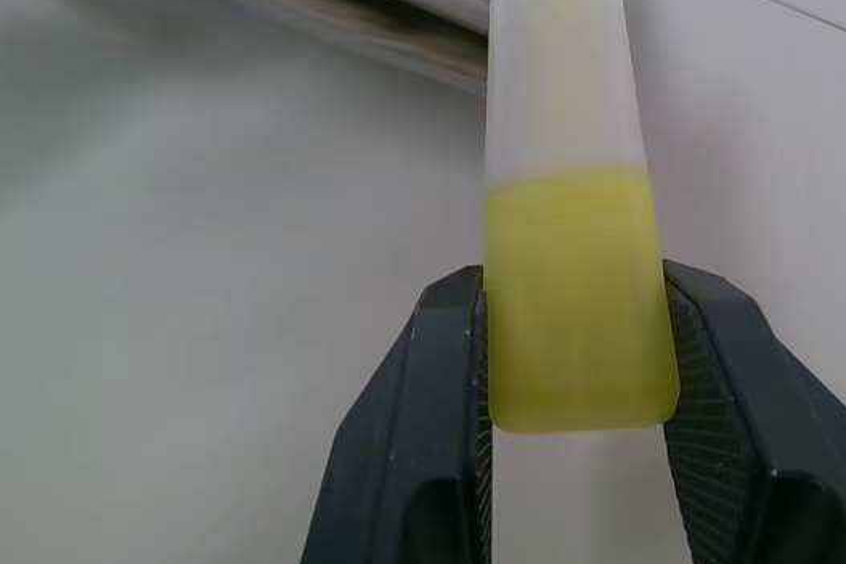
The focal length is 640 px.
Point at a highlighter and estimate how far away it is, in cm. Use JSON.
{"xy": [564, 169], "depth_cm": 9.5}
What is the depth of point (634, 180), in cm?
9.3
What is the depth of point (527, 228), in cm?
9.1
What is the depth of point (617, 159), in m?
0.095
